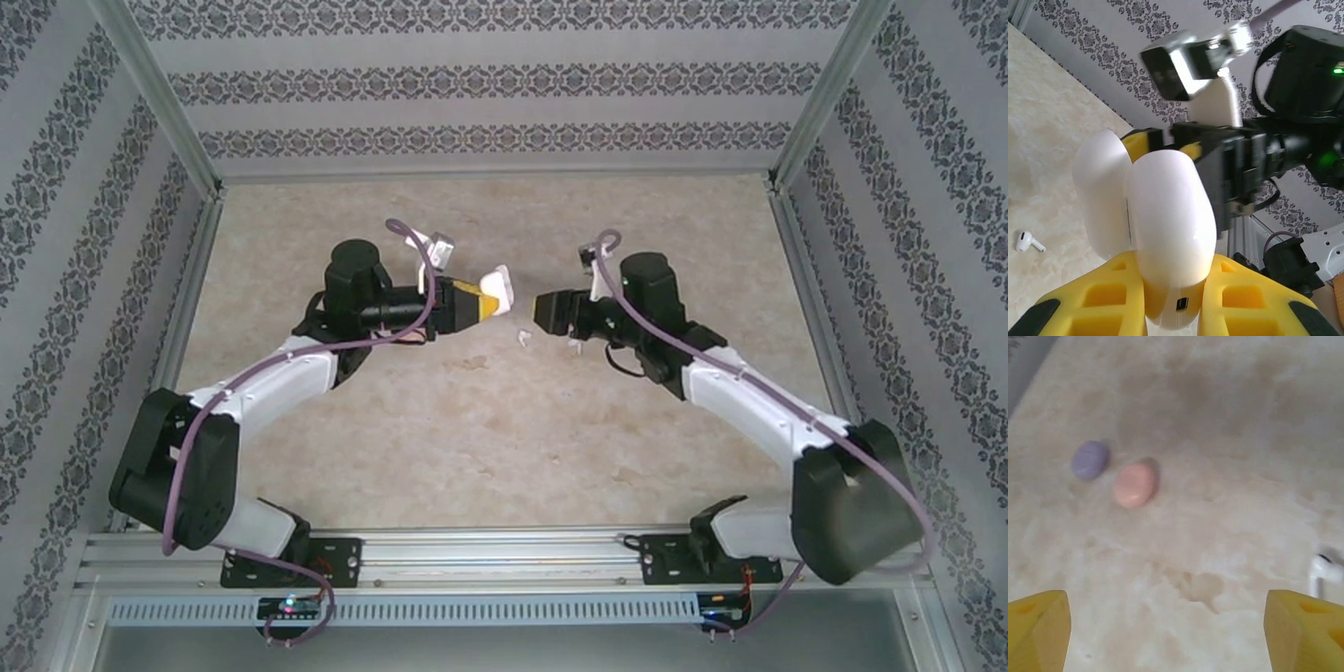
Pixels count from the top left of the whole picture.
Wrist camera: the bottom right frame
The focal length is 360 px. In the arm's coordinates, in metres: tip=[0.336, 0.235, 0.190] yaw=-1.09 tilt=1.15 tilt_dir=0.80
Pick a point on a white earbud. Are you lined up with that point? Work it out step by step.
White earbud: pixel (1325, 571)
Spot straight below the gripper: (1339, 665)
Gap right in the picture ~ 0.007 m (measured in the arm's xy plane; from this camera angle, the point appears left of the landing spot)
Gap up in the picture ~ 0.053 m
Picture right, in the arm's axes = (cos(yaw), sin(yaw)) = (cos(-1.09), sin(-1.09)) = (0.462, -0.887)
Picture up, in the arm's axes = (-sin(yaw), cos(yaw)) = (0.887, 0.462)
Move = gap right * picture right + gap up * picture up = 0.007 * (0.462, -0.887) + 0.053 * (0.887, 0.462) = (0.050, 0.018) m
New position = tip + move = (0.336, 0.235) + (0.050, 0.018) = (0.386, 0.253) m
Distance to move = sqrt(0.050**2 + 0.018**2) = 0.053 m
Lined up (within 0.02 m)? 0.053 >= 0.02, so no
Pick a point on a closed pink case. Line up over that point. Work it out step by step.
Closed pink case: pixel (1135, 484)
Spot straight below the gripper: (1339, 665)
Gap right in the picture ~ -0.144 m
Gap up in the picture ~ 0.168 m
Picture right, in the arm's axes = (cos(yaw), sin(yaw)) = (cos(-1.09), sin(-1.09)) = (0.462, -0.887)
Picture up, in the arm's axes = (-sin(yaw), cos(yaw)) = (0.887, 0.462)
Move = gap right * picture right + gap up * picture up = -0.144 * (0.462, -0.887) + 0.168 * (0.887, 0.462) = (0.082, 0.205) m
New position = tip + move = (0.336, 0.235) + (0.082, 0.205) = (0.418, 0.440) m
Distance to move = sqrt(0.082**2 + 0.205**2) = 0.221 m
Lined up before the move (within 0.02 m)? 0.221 >= 0.02, so no
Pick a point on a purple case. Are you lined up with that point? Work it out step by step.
Purple case: pixel (1090, 459)
Spot straight below the gripper: (1339, 665)
Gap right in the picture ~ -0.213 m
Gap up in the picture ~ 0.226 m
Picture right, in the arm's axes = (cos(yaw), sin(yaw)) = (cos(-1.09), sin(-1.09)) = (0.462, -0.887)
Picture up, in the arm's axes = (-sin(yaw), cos(yaw)) = (0.887, 0.462)
Move = gap right * picture right + gap up * picture up = -0.213 * (0.462, -0.887) + 0.226 * (0.887, 0.462) = (0.102, 0.293) m
New position = tip + move = (0.336, 0.235) + (0.102, 0.293) = (0.438, 0.528) m
Distance to move = sqrt(0.102**2 + 0.293**2) = 0.310 m
Lined up (within 0.02 m)? 0.310 >= 0.02, so no
